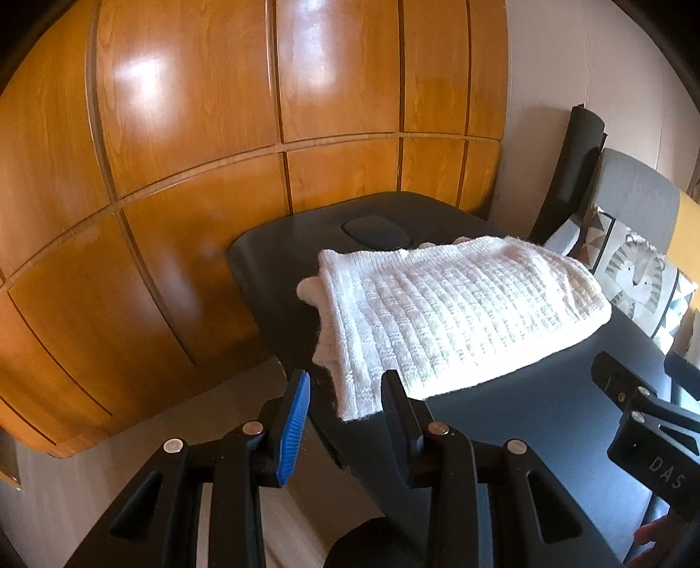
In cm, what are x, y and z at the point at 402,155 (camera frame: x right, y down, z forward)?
(19.0, -49.5, 77.1)

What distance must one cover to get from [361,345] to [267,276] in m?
0.276

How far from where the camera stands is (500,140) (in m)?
1.014

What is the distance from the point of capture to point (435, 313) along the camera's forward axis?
250 millimetres

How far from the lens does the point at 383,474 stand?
0.184 meters

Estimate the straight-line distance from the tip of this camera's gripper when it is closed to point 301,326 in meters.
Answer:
0.216

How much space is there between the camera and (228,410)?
813mm

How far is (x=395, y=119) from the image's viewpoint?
0.661 meters

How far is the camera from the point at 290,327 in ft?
1.124

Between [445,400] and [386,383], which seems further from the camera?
[445,400]

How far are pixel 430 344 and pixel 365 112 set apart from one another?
68.5 cm

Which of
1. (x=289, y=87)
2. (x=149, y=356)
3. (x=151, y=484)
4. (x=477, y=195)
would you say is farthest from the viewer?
(x=477, y=195)

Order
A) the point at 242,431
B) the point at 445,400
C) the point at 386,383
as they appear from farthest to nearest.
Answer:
the point at 445,400 > the point at 386,383 > the point at 242,431

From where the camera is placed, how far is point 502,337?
24.1 centimetres

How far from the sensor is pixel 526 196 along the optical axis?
41.69 inches

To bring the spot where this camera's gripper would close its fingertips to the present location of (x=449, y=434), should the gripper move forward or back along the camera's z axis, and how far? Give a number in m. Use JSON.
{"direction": "back", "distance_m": 0.059}

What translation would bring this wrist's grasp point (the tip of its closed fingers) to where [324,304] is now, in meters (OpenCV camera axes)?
(-0.019, -0.036, 0.128)

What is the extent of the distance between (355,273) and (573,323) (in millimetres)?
300

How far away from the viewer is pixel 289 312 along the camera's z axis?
0.364 meters

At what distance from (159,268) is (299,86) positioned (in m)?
0.554

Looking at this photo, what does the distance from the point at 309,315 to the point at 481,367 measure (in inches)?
8.76

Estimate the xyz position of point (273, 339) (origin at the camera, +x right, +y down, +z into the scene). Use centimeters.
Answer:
(-9.4, 4.5, 34.1)

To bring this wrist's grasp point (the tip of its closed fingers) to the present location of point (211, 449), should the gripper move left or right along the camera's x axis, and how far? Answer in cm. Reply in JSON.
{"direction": "left", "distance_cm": 4.3}

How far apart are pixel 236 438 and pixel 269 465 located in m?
0.014

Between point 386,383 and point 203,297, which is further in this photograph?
point 203,297

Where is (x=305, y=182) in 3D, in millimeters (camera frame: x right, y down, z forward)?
(-105, -326, 649)

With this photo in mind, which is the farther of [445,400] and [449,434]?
[445,400]
